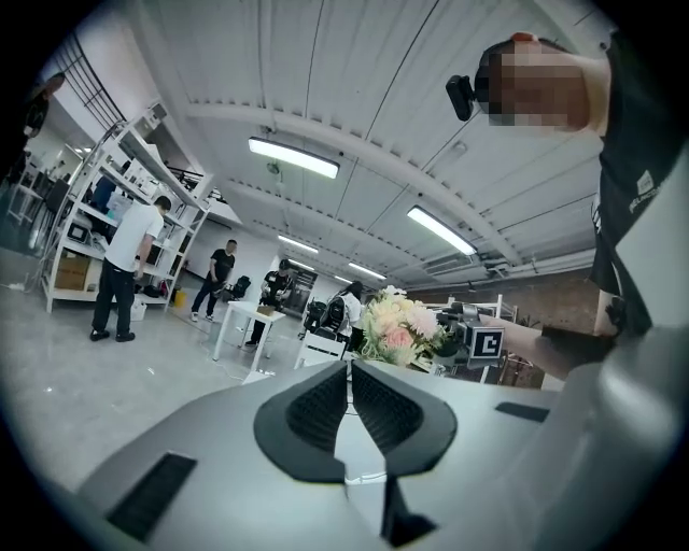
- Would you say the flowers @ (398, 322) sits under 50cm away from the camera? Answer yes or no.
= Yes.
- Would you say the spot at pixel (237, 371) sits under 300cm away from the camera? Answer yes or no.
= Yes.
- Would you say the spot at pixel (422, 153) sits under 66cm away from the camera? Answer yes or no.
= No.
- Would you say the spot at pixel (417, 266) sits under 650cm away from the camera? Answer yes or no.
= Yes.
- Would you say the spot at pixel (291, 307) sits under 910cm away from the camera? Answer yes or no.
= Yes.
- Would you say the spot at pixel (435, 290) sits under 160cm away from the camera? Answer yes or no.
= No.
